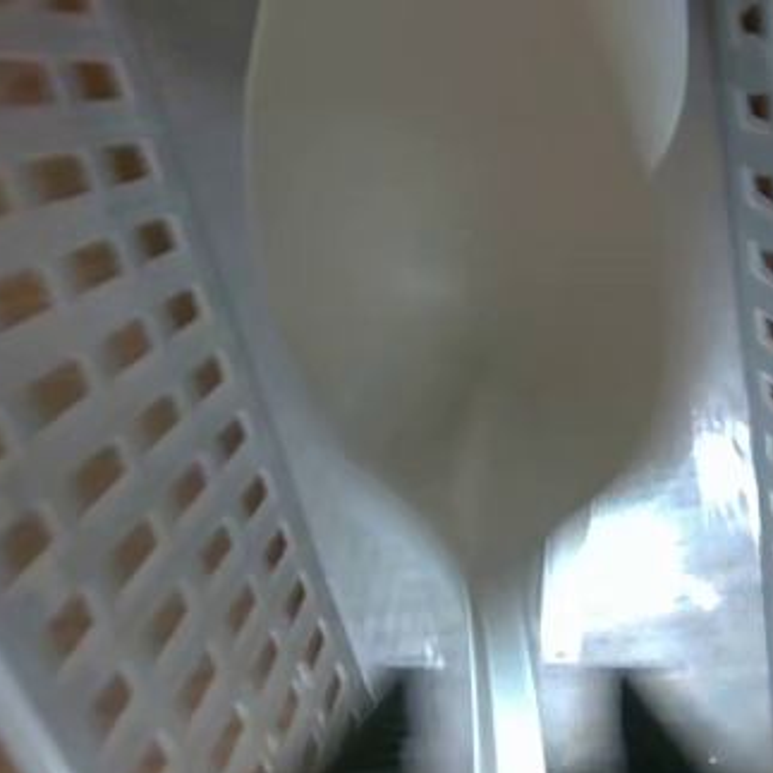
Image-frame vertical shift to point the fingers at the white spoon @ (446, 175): up
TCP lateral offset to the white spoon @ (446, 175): left: 1 centimetre
